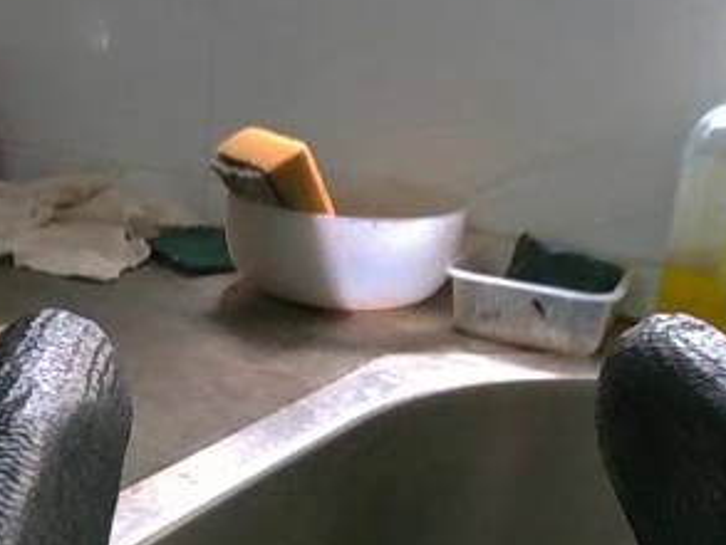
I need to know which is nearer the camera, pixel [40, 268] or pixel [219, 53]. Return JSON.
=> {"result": "pixel [40, 268]"}
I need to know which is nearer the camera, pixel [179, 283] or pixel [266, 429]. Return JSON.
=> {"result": "pixel [266, 429]"}
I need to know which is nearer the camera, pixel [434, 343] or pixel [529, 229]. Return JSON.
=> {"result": "pixel [434, 343]"}
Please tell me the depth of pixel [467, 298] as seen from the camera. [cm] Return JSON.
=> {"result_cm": 50.2}
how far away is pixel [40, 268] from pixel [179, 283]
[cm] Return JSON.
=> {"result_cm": 8.2}
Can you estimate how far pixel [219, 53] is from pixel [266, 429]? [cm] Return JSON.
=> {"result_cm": 36.1}
